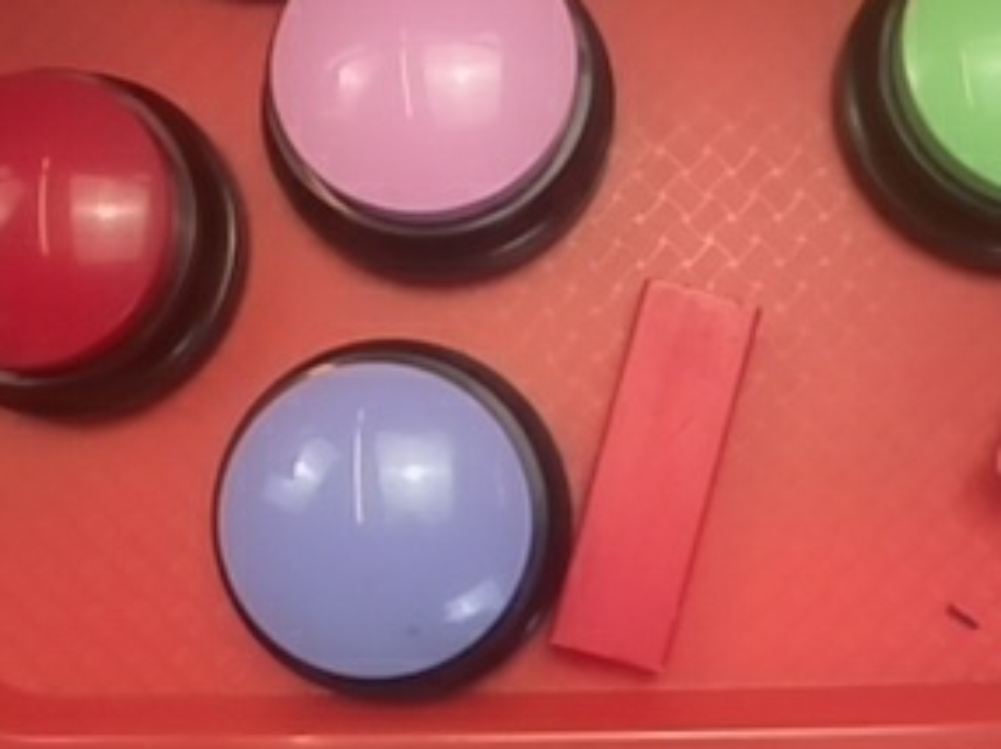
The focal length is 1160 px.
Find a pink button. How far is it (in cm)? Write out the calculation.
Pixel: (428, 43)
Edges: (271, 71), (579, 71)
Size in pixels = 579 - 271 = 308 px
Physical size ≈ 7.1 cm
Depth = focal length × physical size / size in pixels = 1160 × 7.1 / 308 = 26.7 cm
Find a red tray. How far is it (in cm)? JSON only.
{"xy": [894, 610], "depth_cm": 29.1}
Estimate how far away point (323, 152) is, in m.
0.26
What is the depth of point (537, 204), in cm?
27.5
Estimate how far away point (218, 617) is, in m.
0.30
